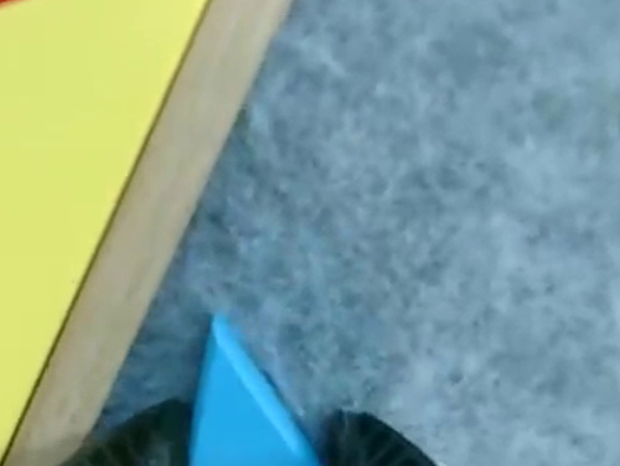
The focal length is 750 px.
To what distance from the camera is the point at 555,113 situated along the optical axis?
0.382ft

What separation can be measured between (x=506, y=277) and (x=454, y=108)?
2.7 centimetres

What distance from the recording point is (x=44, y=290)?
10.3 cm

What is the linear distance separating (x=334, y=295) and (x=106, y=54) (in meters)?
0.048

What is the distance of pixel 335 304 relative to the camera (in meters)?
0.117

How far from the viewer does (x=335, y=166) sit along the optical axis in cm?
11.4

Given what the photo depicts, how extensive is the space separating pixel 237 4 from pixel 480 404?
71mm

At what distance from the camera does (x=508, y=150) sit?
116 millimetres

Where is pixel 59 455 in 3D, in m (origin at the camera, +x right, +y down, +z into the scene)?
(-0.037, 0.033, 0.107)

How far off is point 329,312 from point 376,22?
43 millimetres

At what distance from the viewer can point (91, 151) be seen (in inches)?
4.01

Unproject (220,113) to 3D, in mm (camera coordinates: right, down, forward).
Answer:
(-12, -16, 104)

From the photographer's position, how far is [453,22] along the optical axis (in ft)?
0.372

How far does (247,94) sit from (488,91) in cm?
3.5

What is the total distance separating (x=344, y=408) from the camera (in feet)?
0.391

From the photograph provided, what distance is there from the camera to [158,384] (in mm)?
116

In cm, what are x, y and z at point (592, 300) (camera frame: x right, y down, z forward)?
(4.4, 1.1, 12.1)

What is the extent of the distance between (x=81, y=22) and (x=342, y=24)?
0.037 meters
